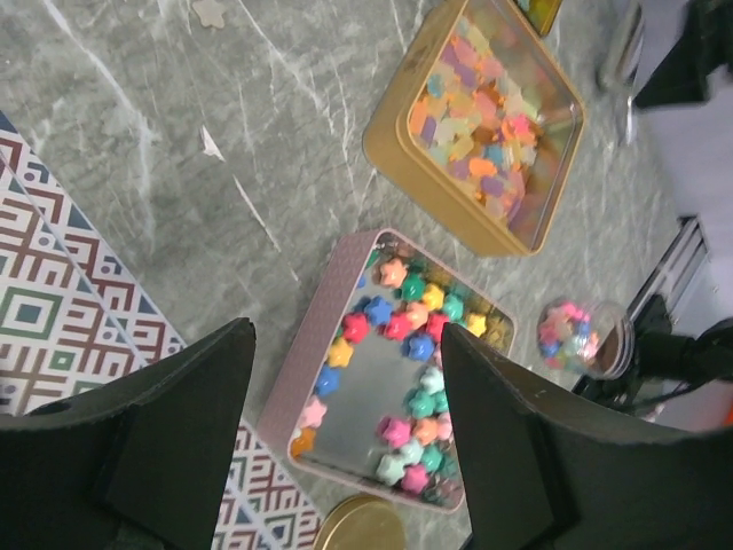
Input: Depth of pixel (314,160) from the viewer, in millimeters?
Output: 342 mm
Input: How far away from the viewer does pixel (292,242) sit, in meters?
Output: 0.331 m
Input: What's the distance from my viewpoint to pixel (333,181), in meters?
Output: 0.352 m
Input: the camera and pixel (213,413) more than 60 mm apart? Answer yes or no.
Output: Yes
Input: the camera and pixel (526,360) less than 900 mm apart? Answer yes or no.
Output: Yes
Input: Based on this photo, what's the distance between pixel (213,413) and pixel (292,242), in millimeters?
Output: 229 mm
